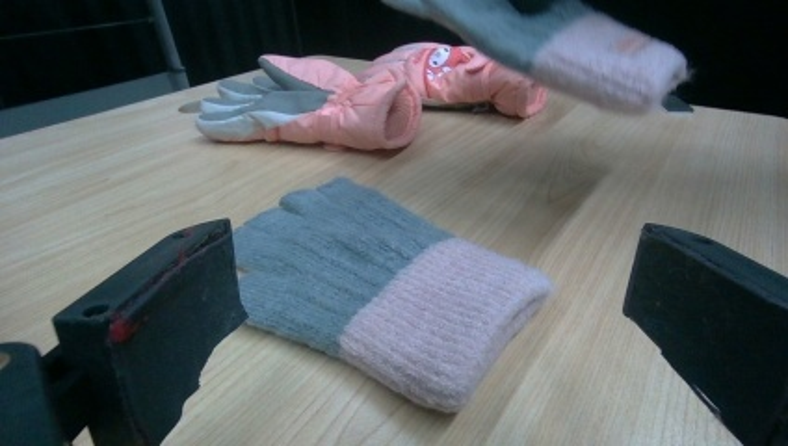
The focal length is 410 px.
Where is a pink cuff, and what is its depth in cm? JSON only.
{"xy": [446, 318], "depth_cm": 15.1}
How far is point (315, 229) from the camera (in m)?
0.214
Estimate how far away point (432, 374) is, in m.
0.134
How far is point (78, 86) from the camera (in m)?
1.325
